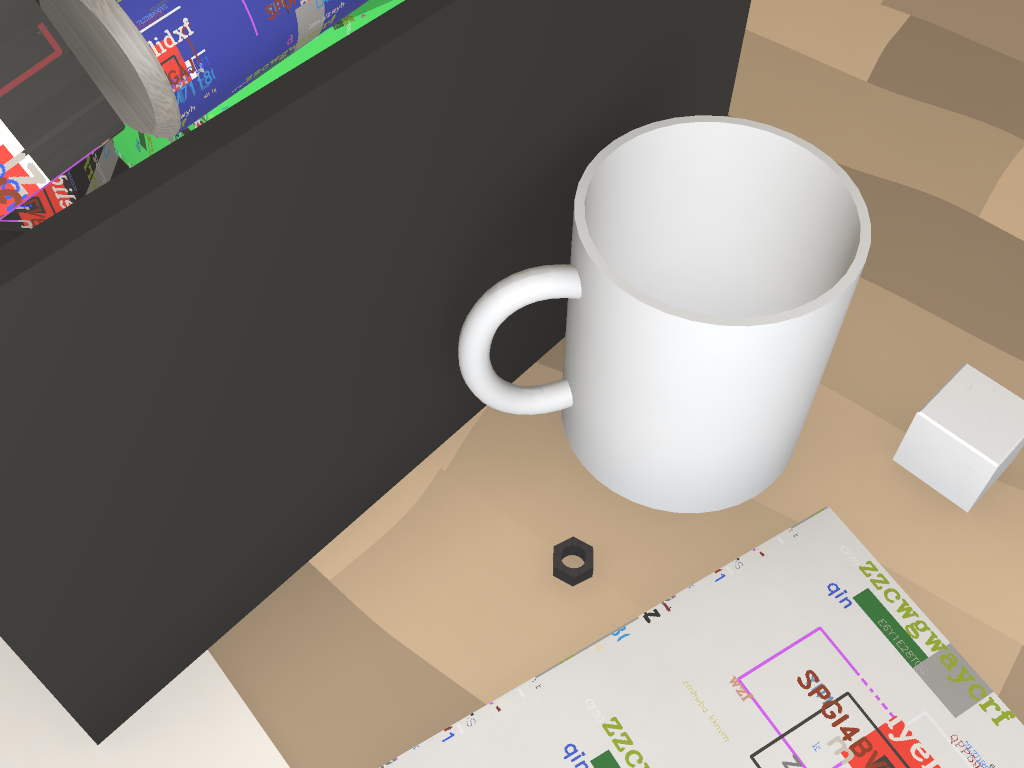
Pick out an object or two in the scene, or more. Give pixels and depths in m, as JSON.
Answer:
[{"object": "cube", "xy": [964, 437], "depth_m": 0.358}, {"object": "mug", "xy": [700, 251], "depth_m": 0.390}]

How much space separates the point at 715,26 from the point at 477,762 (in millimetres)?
245

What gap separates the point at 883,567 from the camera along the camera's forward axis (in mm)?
363

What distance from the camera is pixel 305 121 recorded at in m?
0.243

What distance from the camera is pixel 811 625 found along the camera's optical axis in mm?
337

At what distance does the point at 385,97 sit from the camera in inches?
10.20

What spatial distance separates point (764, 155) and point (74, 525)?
228 millimetres

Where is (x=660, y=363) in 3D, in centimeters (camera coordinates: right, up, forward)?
(4.2, 0.6, 31.5)

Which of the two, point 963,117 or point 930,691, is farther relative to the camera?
point 963,117

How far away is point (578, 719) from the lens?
31.9 cm

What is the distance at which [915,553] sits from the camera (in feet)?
1.202

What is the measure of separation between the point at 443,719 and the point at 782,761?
0.099 m

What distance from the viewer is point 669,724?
0.318 m

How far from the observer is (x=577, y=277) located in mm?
325

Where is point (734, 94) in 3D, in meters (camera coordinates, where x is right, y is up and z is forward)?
(0.102, 0.132, 0.506)

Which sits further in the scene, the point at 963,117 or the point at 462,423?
the point at 963,117

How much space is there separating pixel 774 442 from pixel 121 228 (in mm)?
214

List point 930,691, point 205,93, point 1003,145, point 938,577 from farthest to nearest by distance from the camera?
point 1003,145 → point 938,577 → point 930,691 → point 205,93
